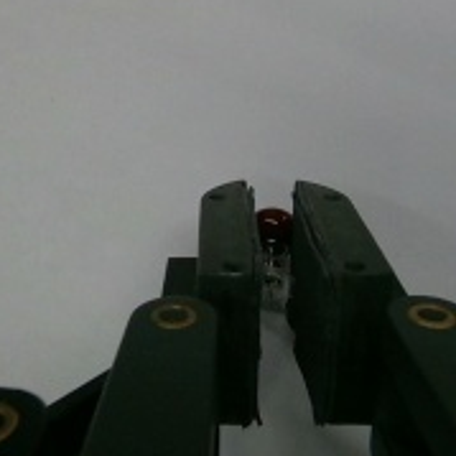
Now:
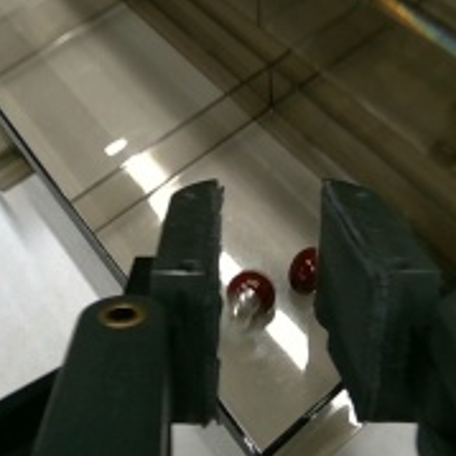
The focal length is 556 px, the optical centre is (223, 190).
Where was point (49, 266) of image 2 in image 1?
out of view
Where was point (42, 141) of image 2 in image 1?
out of view
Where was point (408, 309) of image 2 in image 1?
on the gripper
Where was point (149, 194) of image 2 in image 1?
out of view
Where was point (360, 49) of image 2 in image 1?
out of view
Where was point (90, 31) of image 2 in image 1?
out of view
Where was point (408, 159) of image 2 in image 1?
out of view
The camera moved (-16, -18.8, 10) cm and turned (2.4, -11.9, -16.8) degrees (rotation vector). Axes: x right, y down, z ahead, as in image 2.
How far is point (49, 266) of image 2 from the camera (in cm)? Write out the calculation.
In image 1: out of view, so can't triangulate
Depth by eye ≈ 15.0 cm
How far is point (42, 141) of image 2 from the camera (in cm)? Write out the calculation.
In image 1: out of view, so can't triangulate
Depth by eye ≈ 17.0 cm
